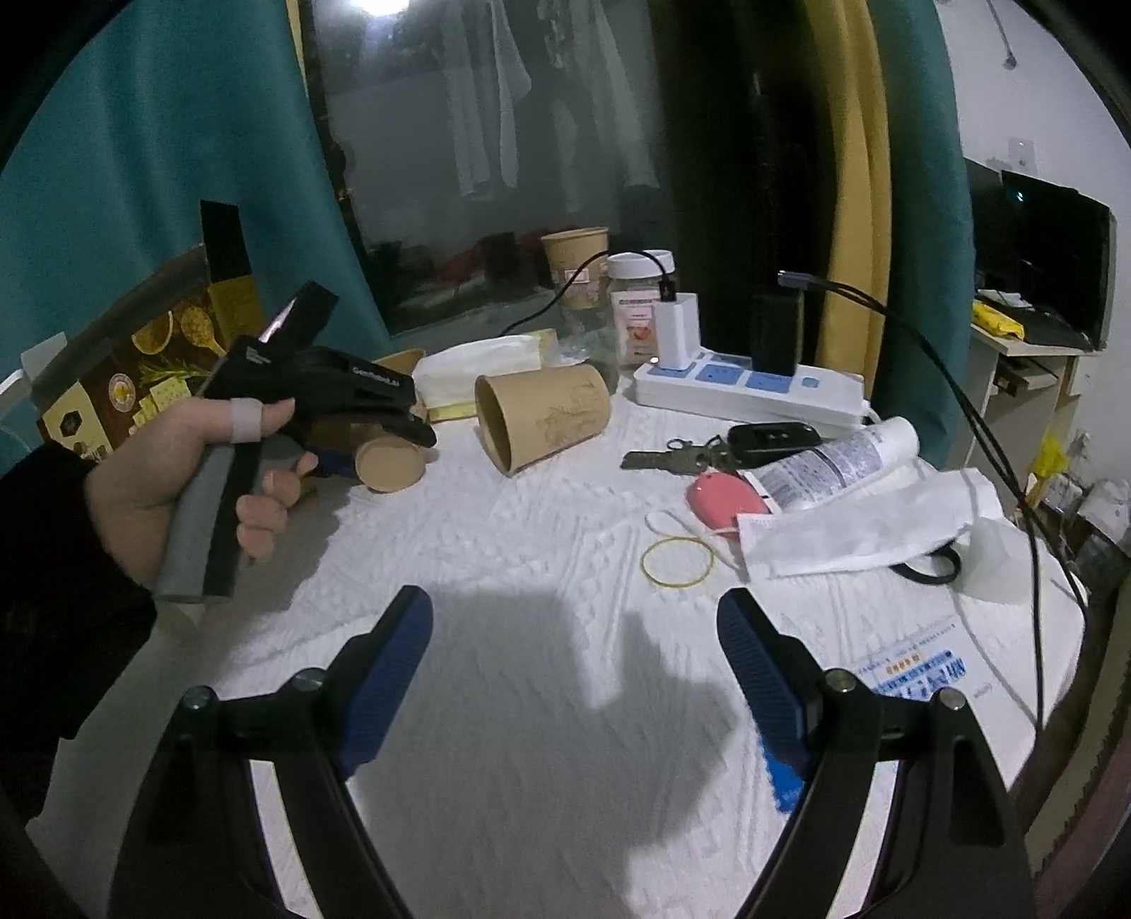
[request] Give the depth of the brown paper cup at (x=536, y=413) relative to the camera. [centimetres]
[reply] The camera is 28.9 cm from the brown paper cup at (x=536, y=413).
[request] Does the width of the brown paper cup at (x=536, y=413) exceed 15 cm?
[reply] No
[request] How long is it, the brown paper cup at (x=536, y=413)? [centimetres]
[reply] It's about 10.4 cm long.
